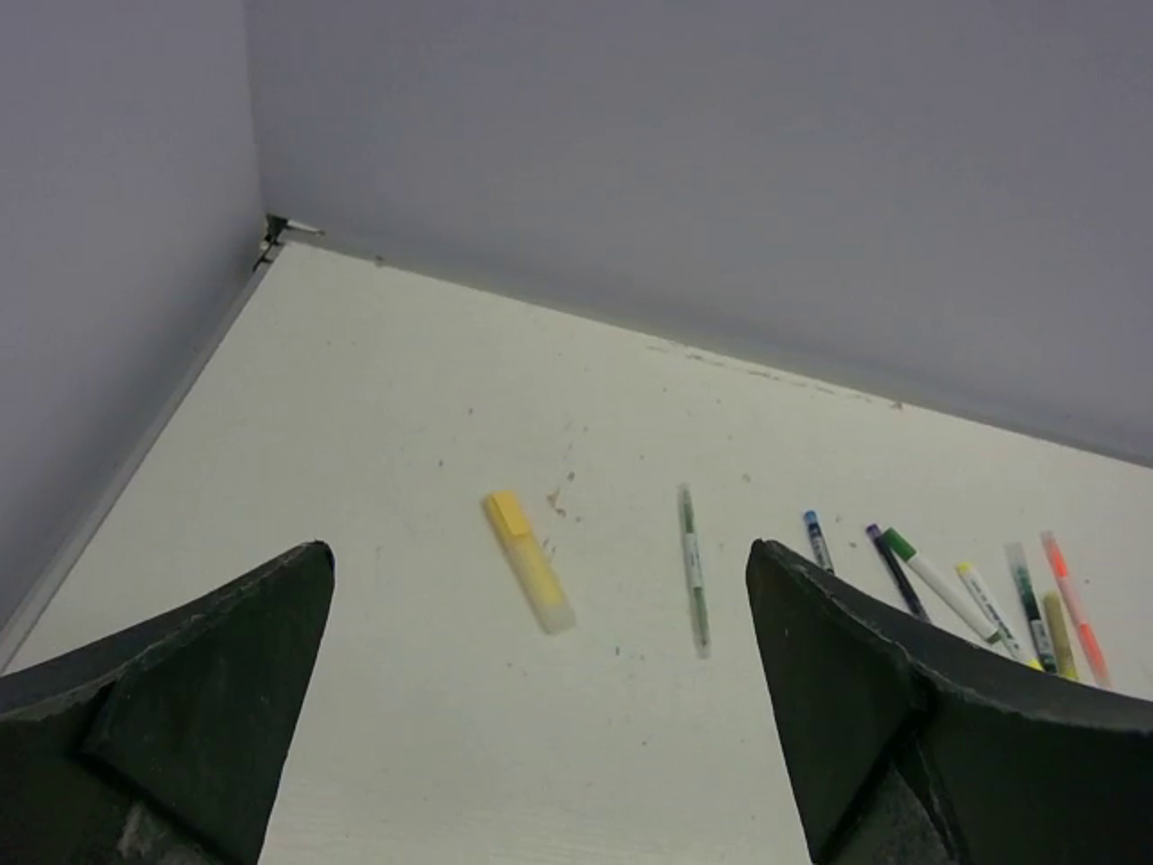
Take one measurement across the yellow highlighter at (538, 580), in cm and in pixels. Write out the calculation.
Physical size ≈ 11.5 cm
Opposite edges: (495, 492), (562, 629)
Size in the image = √((562 − 495)² + (629 − 492)²) = 153 px
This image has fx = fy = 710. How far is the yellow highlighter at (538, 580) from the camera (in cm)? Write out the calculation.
Depth = focal length × physical size ÷ size in the image = 710 × 11.5 ÷ 153 = 53.4 cm
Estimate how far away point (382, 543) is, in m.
0.502
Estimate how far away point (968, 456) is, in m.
0.729
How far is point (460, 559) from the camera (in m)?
0.509
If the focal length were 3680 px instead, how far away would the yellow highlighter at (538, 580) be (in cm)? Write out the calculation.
Depth = focal length × physical size ÷ size in the image = 3680 × 11.5 ÷ 153 = 276.6 cm
